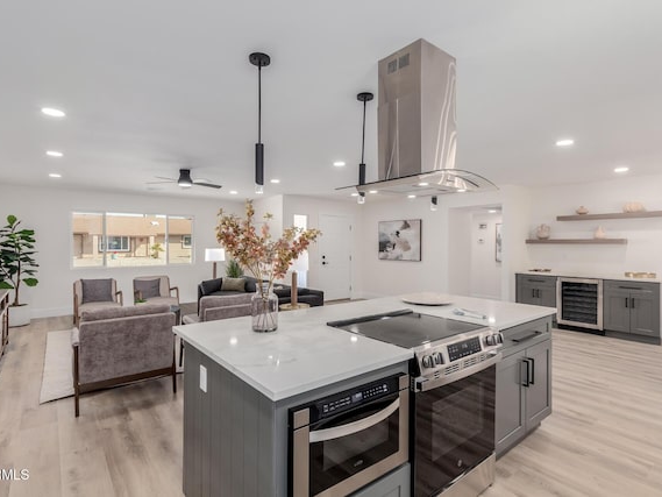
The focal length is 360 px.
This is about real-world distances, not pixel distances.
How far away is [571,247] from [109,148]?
7.13 meters

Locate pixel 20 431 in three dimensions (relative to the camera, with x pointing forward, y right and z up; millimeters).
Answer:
(2612, -2323, -1365)

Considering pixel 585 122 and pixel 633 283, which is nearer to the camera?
pixel 585 122

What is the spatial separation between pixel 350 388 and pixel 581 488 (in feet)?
5.91

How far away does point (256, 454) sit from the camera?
1345 millimetres

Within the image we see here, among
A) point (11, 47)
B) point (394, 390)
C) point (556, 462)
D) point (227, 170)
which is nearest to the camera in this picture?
point (394, 390)

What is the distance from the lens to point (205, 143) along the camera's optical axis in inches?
149

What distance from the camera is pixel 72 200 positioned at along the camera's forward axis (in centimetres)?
681

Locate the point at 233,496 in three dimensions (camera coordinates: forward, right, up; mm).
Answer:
(1494, -411, -1037)

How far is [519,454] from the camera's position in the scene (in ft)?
8.32

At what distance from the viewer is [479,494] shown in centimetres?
211

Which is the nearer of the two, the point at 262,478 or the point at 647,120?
the point at 262,478

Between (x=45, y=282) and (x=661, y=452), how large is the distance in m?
8.66

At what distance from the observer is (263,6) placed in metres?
1.63

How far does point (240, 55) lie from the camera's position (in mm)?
2050

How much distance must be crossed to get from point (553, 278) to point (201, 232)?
7.06m

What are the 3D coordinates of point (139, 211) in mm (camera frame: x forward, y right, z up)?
(7525, -4089, 789)

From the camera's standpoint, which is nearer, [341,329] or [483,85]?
[341,329]

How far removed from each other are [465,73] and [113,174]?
5036mm

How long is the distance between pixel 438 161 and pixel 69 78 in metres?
2.40

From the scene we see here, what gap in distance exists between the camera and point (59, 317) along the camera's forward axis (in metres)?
6.60

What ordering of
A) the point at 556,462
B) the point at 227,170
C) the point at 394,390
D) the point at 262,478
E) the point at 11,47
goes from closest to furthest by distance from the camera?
the point at 262,478
the point at 394,390
the point at 11,47
the point at 556,462
the point at 227,170

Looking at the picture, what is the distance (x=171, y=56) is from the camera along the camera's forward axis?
6.72 ft
